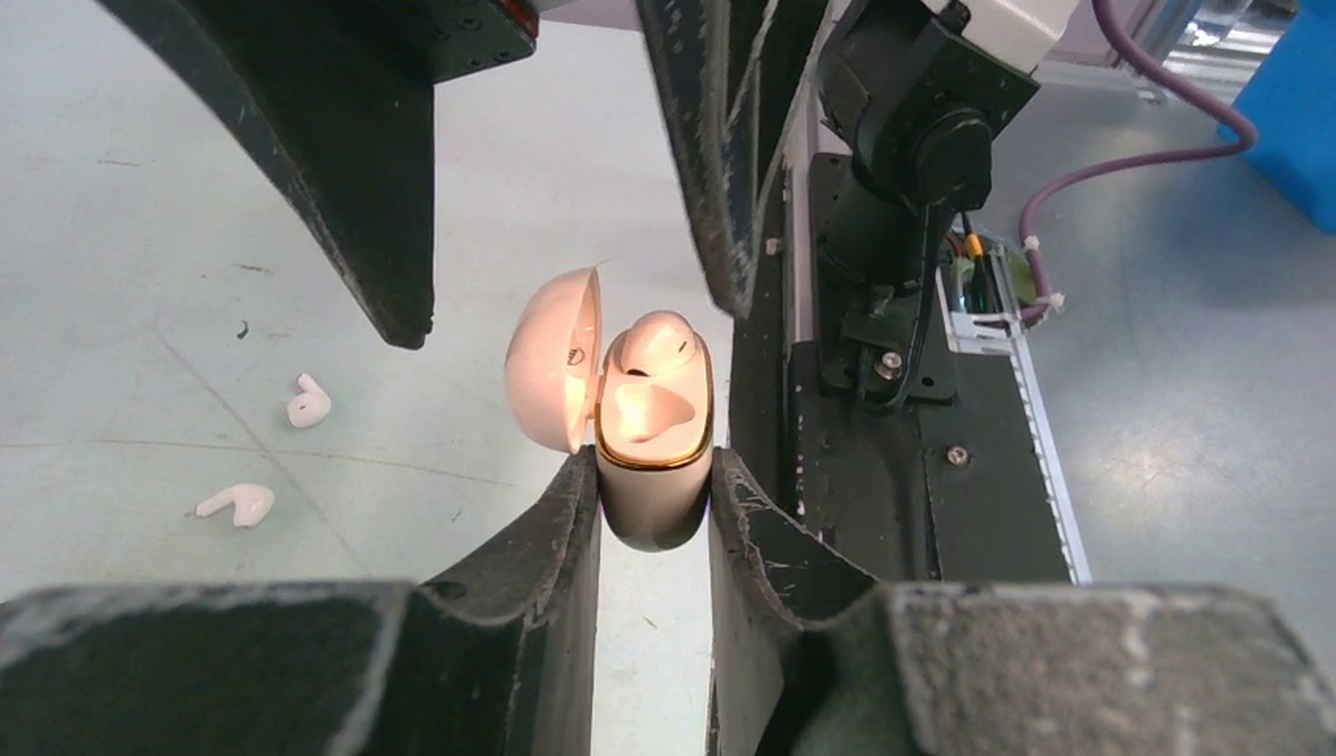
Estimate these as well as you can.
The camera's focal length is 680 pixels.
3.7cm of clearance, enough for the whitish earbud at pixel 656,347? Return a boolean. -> True
